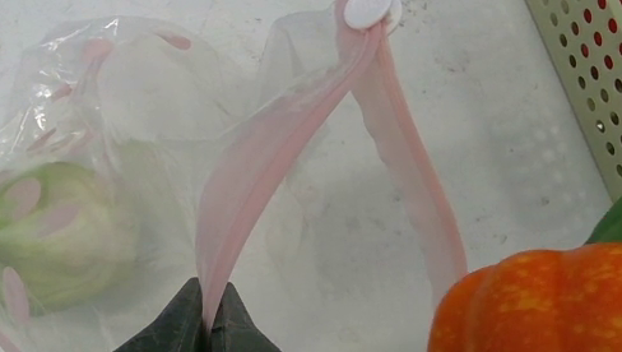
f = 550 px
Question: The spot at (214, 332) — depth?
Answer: It's 10.7 centimeters away.

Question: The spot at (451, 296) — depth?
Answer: The depth is 13.6 centimeters.

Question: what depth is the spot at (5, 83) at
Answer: Maybe 38.3 centimeters.

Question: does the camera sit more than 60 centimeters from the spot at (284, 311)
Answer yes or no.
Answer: No

